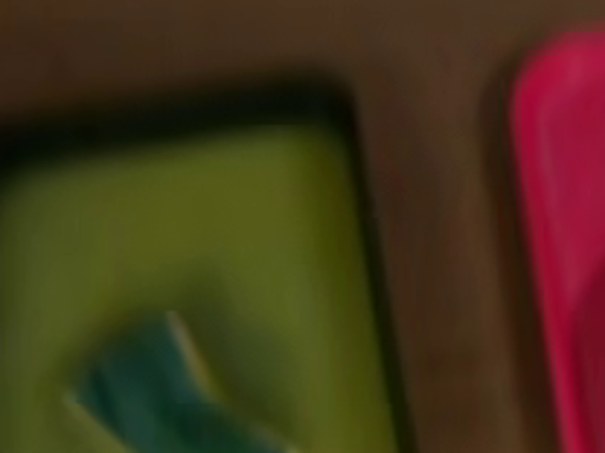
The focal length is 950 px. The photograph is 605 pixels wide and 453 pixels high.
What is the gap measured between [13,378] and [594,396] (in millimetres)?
249

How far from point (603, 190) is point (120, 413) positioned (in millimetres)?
234

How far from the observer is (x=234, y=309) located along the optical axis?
43.7cm

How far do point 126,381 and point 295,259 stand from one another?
9.0 cm

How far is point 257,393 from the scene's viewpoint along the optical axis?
1.365ft

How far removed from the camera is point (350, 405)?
407mm

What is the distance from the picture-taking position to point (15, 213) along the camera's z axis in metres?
0.479

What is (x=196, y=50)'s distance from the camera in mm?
514

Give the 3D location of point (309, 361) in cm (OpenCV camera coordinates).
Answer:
(0.5, 5.8, 41.9)

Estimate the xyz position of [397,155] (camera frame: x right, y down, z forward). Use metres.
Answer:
(0.047, -0.035, 0.465)

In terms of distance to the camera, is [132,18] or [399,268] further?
[132,18]

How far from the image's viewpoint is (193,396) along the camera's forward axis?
39.7 cm

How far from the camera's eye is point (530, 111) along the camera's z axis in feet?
1.490

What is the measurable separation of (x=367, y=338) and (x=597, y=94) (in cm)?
17.1

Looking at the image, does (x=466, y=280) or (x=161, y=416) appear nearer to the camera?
(x=161, y=416)

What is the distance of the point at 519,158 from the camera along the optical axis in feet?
1.425

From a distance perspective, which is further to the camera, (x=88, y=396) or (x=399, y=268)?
(x=399, y=268)

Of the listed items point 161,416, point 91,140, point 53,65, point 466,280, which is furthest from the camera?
point 53,65

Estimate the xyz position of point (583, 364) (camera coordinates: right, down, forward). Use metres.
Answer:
(0.122, 0.061, 0.400)

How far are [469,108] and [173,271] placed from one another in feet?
0.534

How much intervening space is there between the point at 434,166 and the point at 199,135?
11.6cm

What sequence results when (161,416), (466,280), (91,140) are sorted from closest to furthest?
(161,416) → (466,280) → (91,140)

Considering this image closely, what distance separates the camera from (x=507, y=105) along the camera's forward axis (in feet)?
1.538
